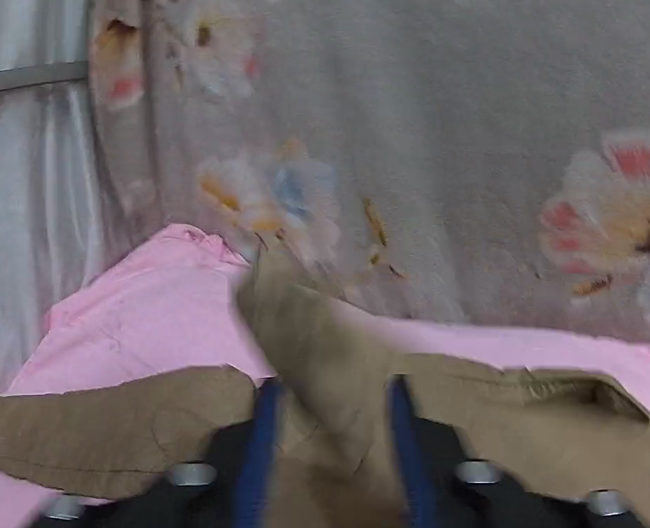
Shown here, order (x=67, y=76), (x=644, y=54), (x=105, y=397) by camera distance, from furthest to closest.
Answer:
1. (x=67, y=76)
2. (x=105, y=397)
3. (x=644, y=54)

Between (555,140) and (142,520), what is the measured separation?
1.500ft

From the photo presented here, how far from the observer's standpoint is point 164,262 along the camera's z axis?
27.04 inches

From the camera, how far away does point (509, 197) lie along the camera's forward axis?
45.2cm

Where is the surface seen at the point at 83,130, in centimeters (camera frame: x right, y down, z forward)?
(-37.8, -21.1, 58.6)

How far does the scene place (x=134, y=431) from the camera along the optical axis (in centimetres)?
39.0

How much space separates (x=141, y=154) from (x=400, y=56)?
46.8cm

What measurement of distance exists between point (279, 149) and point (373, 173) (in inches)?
5.58

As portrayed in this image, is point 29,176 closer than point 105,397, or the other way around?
point 105,397

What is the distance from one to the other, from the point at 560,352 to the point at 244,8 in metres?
0.58

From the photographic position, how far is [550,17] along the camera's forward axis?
32.8 centimetres

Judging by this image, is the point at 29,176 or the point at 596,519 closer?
the point at 596,519

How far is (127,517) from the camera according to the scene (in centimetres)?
6.7

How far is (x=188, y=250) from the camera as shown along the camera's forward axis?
724 millimetres

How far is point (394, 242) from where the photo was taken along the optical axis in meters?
0.57

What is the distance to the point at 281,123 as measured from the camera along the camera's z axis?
55.9cm

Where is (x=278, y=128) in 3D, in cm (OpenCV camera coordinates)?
(-6.3, -18.2, 56.6)

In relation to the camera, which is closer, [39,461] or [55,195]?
[39,461]

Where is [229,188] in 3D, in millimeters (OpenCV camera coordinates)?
(-154, -122, 683)

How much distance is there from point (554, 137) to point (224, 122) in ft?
1.48

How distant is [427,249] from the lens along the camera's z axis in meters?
0.55

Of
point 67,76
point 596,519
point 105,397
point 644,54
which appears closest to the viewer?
point 596,519

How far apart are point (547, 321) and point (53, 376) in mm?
667
